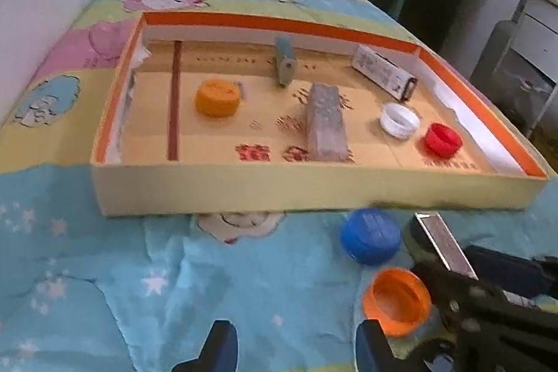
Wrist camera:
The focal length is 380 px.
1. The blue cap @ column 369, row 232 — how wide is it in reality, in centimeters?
3.1 cm
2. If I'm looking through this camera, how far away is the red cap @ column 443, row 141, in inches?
10.8 in
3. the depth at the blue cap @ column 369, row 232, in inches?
7.2 in
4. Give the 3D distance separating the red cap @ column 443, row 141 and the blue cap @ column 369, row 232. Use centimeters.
14.1 cm
